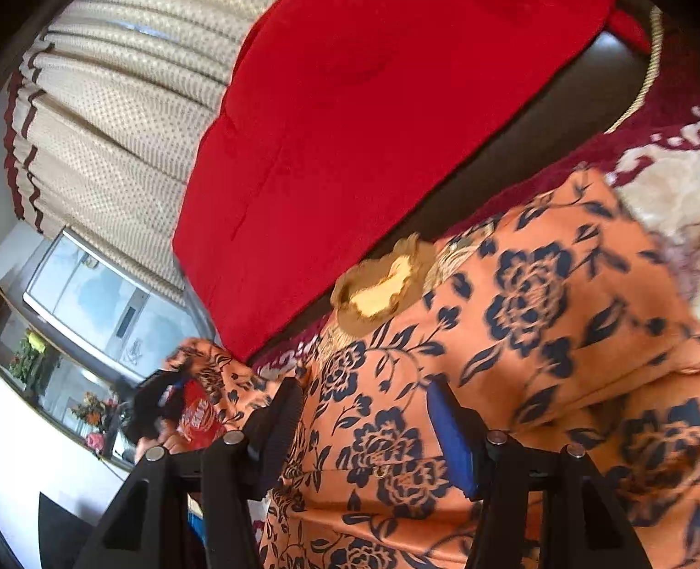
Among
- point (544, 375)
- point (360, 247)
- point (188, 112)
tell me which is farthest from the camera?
point (188, 112)

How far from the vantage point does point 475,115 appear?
27.9 centimetres

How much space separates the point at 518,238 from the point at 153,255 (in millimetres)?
1514

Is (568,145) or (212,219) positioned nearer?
(568,145)

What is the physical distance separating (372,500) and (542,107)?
429mm

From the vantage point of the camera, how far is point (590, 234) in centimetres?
11.9

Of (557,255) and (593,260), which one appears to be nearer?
(593,260)

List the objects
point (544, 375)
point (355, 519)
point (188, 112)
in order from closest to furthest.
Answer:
point (544, 375) → point (355, 519) → point (188, 112)

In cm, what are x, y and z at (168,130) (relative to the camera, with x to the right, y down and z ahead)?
(-64.8, -56.3, 74.3)

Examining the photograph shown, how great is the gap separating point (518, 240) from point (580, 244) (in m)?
0.05

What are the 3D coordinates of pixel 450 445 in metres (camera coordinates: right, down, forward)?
(0.033, 0.053, 0.077)

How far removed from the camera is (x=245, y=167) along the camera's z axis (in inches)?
21.84

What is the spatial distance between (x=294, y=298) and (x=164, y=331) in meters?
1.11

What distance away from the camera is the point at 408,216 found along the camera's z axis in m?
0.39

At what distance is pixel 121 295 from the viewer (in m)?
1.15

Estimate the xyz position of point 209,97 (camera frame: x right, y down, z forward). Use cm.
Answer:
(-43.6, -58.8, 65.2)

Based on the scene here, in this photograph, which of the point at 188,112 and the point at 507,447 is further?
the point at 188,112

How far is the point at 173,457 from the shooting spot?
63mm

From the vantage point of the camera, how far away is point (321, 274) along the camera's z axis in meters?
0.53

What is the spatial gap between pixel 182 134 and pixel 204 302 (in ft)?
2.01

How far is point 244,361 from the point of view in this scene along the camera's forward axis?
33.38 inches

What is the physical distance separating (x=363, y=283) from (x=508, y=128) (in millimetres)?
269

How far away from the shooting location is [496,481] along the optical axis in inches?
1.95
